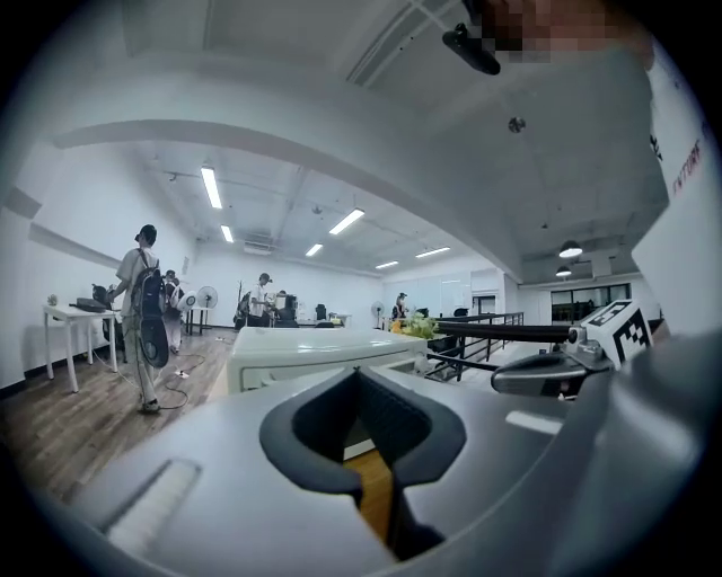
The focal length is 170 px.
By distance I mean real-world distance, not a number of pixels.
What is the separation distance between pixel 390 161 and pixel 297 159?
83.5 centimetres

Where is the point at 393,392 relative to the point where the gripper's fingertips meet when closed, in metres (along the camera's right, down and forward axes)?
(0.009, -0.002, -0.036)

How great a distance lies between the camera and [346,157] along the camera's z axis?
3.667 ft

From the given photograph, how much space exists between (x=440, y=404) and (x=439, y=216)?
2.163 meters

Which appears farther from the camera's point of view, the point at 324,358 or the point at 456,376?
the point at 456,376

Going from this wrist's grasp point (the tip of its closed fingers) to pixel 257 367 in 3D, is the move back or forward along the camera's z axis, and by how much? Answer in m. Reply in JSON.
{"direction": "forward", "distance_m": 0.096}

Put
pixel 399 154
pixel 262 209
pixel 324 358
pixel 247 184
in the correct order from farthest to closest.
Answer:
pixel 262 209
pixel 247 184
pixel 399 154
pixel 324 358

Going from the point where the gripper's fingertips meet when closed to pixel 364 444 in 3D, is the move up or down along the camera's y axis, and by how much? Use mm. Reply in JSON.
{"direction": "down", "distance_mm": 304}

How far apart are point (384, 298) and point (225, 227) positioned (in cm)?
505.2

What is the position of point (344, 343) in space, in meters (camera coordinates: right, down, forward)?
(-0.029, 0.118, 0.342)

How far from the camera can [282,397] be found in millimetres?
64

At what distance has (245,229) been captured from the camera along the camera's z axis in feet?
14.938

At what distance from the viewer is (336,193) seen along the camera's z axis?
3323mm

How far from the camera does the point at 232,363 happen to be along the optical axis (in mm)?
187

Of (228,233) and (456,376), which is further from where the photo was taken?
(228,233)

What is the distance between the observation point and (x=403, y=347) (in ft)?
1.180

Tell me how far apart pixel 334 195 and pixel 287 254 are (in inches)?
110.42

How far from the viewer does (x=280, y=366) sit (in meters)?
0.224

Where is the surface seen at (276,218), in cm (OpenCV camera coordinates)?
(-218.7, -185.0, 413.5)

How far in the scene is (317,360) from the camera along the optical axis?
25.5 cm

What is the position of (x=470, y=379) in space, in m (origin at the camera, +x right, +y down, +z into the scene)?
(1.671, 1.379, 2.069)

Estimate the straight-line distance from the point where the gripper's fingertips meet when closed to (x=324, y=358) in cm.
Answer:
17.7

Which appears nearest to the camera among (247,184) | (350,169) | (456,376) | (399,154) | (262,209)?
(350,169)

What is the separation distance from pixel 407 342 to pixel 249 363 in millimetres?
315

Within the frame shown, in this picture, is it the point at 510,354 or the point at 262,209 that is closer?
the point at 510,354

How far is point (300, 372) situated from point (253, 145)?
144.5cm

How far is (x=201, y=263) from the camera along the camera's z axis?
4138 mm
